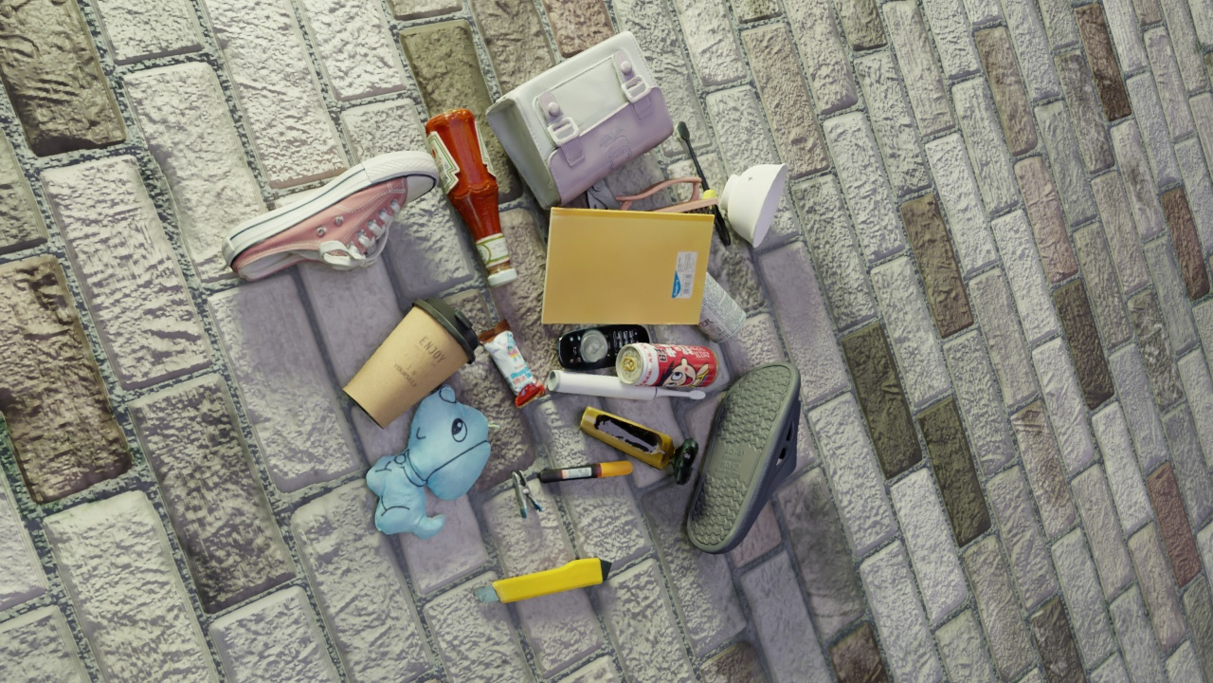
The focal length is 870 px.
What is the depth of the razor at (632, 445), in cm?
108.0
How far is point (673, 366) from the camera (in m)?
1.071
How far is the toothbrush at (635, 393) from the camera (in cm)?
109.8
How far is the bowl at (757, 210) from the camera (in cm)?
118.2
